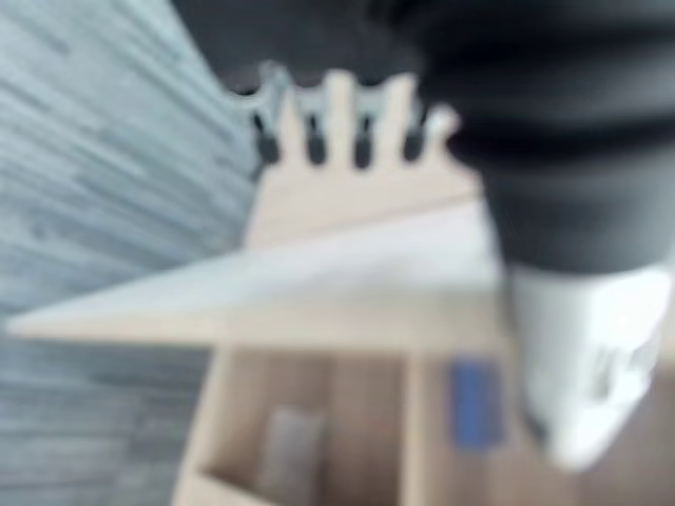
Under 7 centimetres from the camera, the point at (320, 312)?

no

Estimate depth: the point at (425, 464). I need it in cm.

35.0 centimetres

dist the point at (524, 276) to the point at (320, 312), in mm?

73 millimetres

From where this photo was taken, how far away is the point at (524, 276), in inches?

2.9 inches

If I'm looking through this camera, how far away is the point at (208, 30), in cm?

8.7 centimetres

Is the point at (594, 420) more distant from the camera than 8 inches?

no

